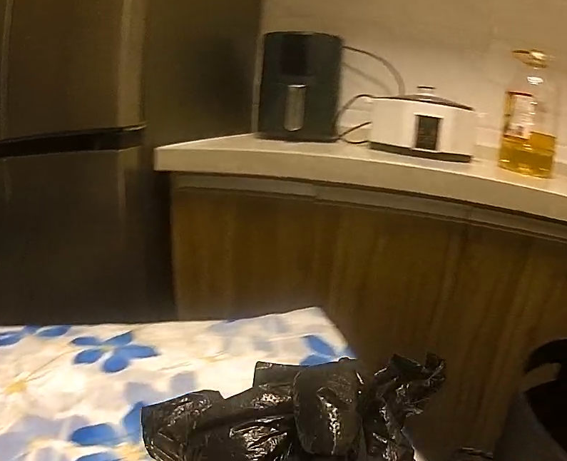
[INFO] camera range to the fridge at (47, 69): 795 mm.
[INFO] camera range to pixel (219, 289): 960 mm.
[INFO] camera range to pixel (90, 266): 884 mm.
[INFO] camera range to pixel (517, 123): 986 mm.
